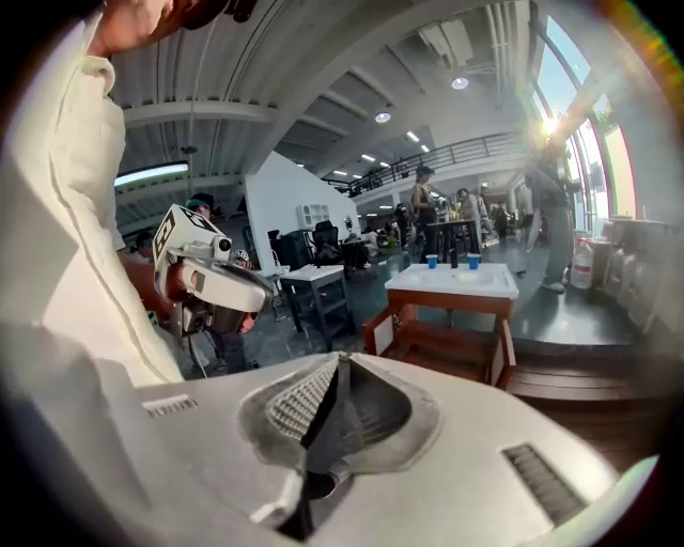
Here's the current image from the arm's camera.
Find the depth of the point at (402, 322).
It's 3.1ft away.

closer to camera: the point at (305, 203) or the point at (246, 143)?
The point at (246, 143), by the look of it.

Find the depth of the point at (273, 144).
6.2ft.

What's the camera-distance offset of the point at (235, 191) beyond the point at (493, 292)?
The point at (235, 191) is 8.5ft farther back.

